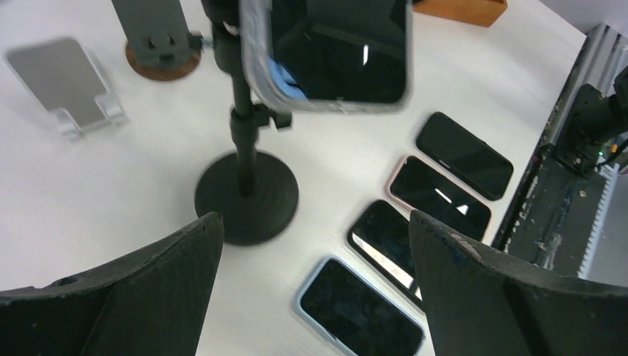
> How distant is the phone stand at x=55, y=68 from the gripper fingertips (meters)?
0.337 m
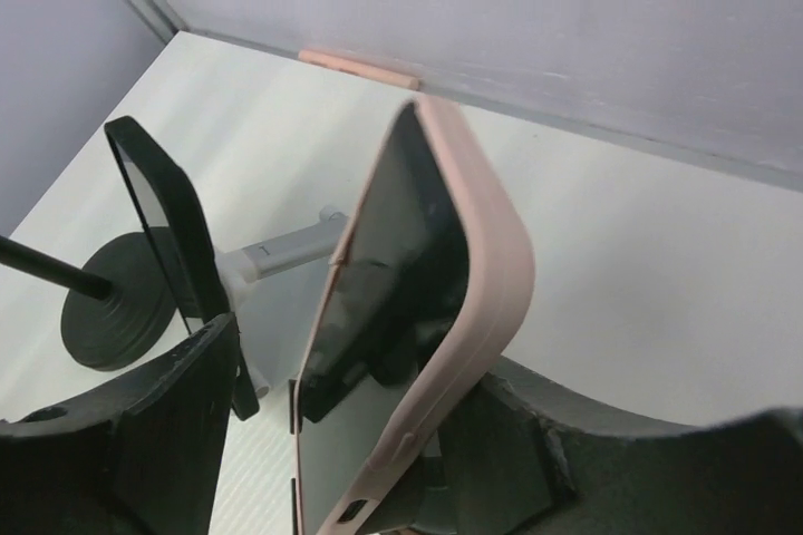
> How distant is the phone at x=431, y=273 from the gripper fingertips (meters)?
0.057 m
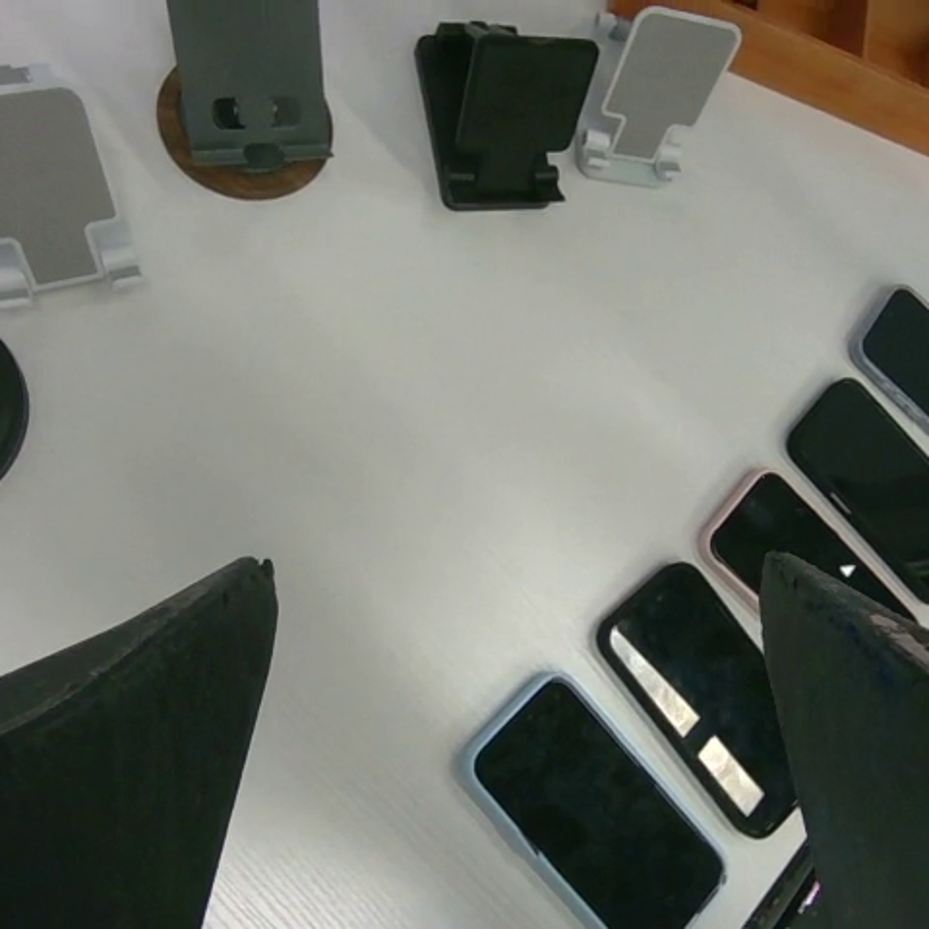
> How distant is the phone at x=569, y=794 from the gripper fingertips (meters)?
0.320 m
